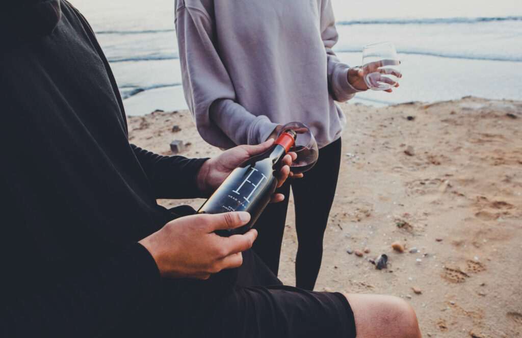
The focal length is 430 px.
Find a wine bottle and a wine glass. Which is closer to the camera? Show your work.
Wine bottle: at (251, 185), depth: about 67.7 cm
Wine glass: at (303, 147), depth: about 88.5 cm
Depths: 67.7 < 88.5
Answer: wine bottle
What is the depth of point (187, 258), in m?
0.573
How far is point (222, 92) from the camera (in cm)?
87.6
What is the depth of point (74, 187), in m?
0.565
